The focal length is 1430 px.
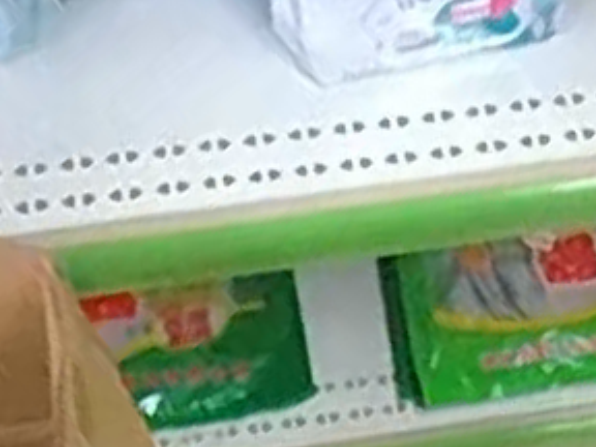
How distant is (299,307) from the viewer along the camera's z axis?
1.066 metres

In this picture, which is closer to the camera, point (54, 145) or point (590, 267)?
point (54, 145)

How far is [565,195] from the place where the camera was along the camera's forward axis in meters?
0.779

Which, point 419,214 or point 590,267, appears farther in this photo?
point 590,267

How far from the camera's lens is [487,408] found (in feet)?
3.333

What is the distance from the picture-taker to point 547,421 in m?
1.014

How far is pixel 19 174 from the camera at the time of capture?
77.9 cm

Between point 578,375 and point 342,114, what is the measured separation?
33.0 cm

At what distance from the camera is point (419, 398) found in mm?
1026

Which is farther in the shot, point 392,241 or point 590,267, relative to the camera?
point 590,267

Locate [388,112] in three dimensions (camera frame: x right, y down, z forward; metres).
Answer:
(0.050, -0.061, 0.791)

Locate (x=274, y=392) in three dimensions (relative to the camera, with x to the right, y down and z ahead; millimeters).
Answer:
(-17, 123, 1040)

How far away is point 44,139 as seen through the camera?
79.6cm

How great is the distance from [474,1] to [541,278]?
353mm

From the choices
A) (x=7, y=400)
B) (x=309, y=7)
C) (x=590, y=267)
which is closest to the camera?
(x=309, y=7)

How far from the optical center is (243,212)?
0.758m

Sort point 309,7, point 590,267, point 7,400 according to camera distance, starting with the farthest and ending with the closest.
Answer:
point 590,267, point 7,400, point 309,7

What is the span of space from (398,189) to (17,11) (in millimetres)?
232

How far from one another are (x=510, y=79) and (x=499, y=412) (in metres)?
0.300

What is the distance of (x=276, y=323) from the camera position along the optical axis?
3.454 feet

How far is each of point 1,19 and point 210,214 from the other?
0.160m

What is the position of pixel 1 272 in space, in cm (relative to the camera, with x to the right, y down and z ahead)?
(-14.8, 2.4, 72.3)

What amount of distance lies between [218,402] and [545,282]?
0.852ft
